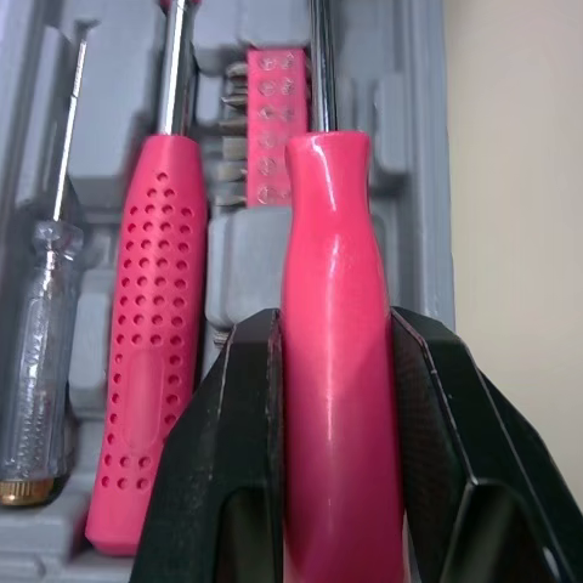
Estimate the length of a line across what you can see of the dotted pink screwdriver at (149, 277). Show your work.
Real size ≈ 2.0 cm
Endpoints: (118, 274), (202, 284)
Size in pixels = √((202 − 118)² + (284 − 274)²) = 85 px
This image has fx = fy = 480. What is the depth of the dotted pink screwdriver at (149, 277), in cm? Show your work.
Distance = focal length × real size / size in pixels = 480 × 2.0 / 85 = 11.3 cm
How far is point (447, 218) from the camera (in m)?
0.114
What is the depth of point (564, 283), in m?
0.126
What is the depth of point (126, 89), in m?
0.130
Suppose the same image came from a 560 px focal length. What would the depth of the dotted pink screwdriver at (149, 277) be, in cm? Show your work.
Distance = focal length × real size / size in pixels = 560 × 2.0 / 85 = 13.2 cm
